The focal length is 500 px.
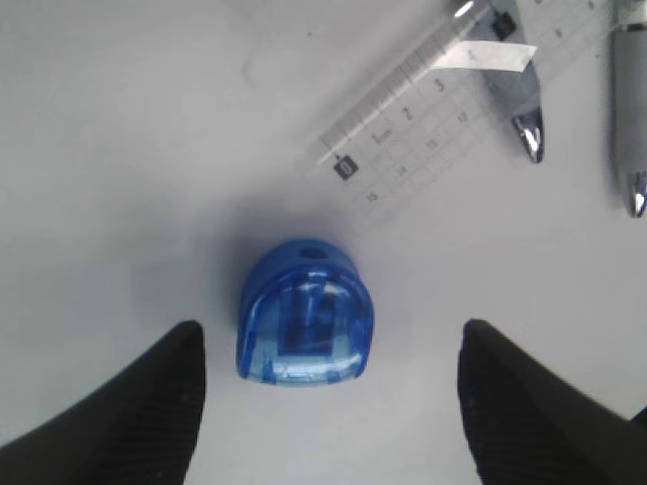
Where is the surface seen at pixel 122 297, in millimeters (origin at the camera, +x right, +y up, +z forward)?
(-54, -19, 135)

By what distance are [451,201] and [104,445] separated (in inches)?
4.17

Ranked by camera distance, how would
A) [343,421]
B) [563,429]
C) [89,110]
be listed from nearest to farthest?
[563,429]
[89,110]
[343,421]

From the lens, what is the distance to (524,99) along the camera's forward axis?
126 millimetres

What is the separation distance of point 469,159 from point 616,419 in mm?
79

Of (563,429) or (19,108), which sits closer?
(563,429)

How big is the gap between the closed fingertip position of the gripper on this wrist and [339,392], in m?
0.044

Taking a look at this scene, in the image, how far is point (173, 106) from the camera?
12.1cm

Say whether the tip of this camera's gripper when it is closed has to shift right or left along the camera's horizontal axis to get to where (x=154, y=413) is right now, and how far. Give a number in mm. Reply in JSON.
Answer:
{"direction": "left", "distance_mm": 32}

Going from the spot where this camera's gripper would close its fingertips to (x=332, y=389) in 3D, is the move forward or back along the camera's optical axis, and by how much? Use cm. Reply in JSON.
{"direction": "forward", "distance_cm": 3.8}

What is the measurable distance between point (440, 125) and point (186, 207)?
69 mm

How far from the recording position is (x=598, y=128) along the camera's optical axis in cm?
14.2

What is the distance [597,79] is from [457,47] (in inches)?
1.76

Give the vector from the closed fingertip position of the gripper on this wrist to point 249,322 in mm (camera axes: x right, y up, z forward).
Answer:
(-22, 7, 9)

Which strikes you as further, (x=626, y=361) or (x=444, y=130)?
(x=626, y=361)

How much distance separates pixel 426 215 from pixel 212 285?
6.4cm

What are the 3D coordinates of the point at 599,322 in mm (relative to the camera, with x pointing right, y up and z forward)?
(92, -32, 168)

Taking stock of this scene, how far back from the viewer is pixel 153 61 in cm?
11.7

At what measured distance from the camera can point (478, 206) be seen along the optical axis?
0.145 metres

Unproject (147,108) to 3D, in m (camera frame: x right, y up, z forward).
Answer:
(-0.042, 0.028, 0.120)

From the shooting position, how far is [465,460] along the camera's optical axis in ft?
0.589

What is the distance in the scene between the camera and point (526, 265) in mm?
154

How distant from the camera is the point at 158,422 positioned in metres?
0.090

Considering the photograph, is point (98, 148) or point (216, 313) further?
point (216, 313)

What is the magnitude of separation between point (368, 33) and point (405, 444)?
0.436 ft

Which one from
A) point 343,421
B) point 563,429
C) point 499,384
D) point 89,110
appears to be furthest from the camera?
point 343,421

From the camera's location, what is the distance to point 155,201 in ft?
0.420
